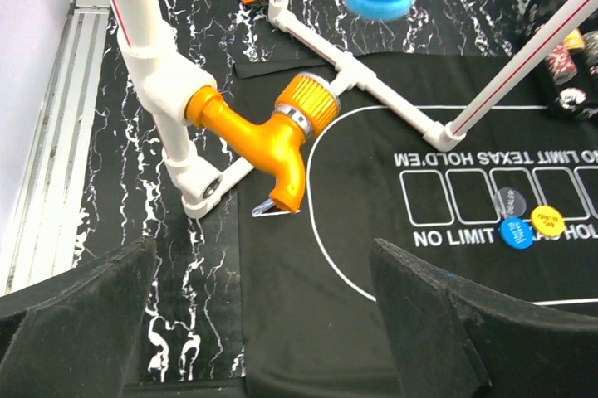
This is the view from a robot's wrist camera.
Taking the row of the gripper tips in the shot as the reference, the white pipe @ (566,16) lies above it.
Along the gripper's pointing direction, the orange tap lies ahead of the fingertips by 3.6 inches.
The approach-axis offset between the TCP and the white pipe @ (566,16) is 11.0 inches.
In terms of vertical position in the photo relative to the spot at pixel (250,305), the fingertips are further up.
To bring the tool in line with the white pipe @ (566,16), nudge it right.
